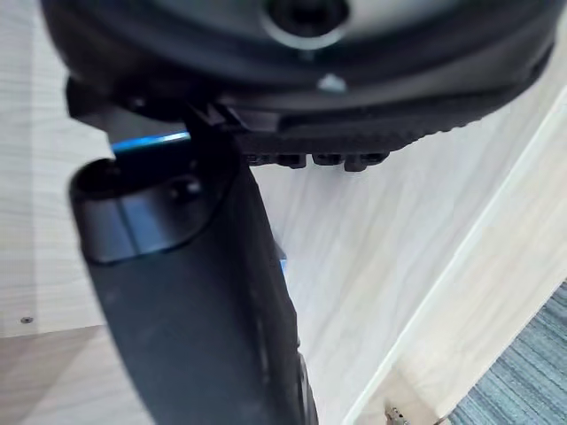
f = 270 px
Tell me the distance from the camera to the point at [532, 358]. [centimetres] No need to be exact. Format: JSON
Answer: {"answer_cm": 49}
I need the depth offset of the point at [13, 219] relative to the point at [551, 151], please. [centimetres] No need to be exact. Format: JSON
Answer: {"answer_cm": 16}
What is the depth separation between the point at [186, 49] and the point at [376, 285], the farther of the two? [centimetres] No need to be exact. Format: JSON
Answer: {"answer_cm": 17}
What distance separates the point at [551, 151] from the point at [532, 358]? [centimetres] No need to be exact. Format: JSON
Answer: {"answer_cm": 55}
